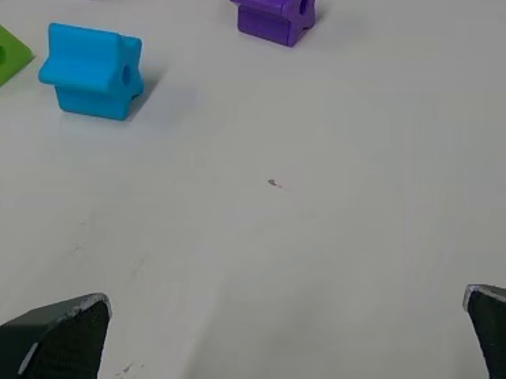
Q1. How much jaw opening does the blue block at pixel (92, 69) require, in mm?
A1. It's about 37 mm across.

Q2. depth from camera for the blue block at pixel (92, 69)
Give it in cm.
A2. About 19.6 cm from the camera.

